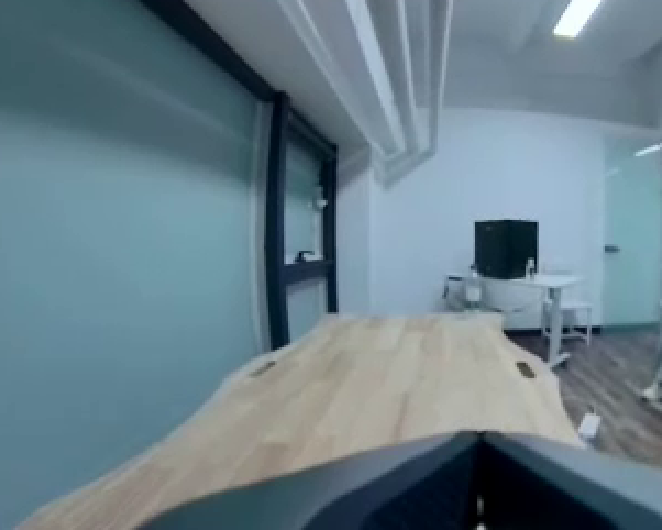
How far from the spot at pixel (304, 194) is the spot at pixel (588, 93)?
A) 3.5 m
B) 11.8 m
C) 21.7 m
D) 6.4 m
A) 3.5 m
What is the distance between the spot at pixel (214, 520) and the spot at pixel (542, 300), measured point to point?
A) 1.9 m
B) 3.6 m
C) 1.0 m
B) 3.6 m
Which of these two is further from the camera: the spot at pixel (304, 194), the spot at pixel (533, 363)?
A) the spot at pixel (304, 194)
B) the spot at pixel (533, 363)
A) the spot at pixel (304, 194)
